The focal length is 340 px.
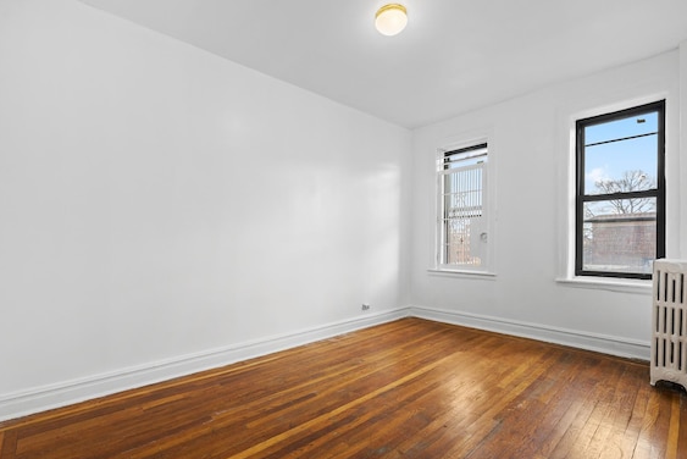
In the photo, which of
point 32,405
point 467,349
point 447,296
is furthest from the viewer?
point 447,296

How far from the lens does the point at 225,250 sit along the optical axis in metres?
3.11

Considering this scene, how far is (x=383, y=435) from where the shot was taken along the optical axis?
1.87m

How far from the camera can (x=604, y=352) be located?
3.24 m

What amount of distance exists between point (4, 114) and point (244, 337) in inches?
91.9

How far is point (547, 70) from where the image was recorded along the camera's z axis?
3.41 m

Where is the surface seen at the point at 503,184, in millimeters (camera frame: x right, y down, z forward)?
(1940, -533, 4121)

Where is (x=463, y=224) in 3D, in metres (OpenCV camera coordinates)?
(1.64, -0.07, 4.63)

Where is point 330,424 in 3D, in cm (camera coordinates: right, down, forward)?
(-8, 117, 200)

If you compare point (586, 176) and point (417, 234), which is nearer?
point (586, 176)

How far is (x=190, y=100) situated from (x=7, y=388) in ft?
7.81

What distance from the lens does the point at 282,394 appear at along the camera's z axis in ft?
7.91

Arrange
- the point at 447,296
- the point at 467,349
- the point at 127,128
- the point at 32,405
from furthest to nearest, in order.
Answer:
the point at 447,296 > the point at 467,349 > the point at 127,128 > the point at 32,405

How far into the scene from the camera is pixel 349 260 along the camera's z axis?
13.9 feet

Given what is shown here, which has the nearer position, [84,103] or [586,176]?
[84,103]

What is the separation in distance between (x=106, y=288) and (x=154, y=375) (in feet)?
2.52

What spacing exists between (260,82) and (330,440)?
3.16m

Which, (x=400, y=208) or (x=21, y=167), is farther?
(x=400, y=208)

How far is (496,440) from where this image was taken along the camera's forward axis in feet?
5.95

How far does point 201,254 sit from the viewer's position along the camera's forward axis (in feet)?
9.69

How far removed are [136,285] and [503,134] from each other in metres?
4.13

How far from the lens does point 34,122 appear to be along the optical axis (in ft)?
7.45

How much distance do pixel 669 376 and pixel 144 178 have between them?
13.8ft
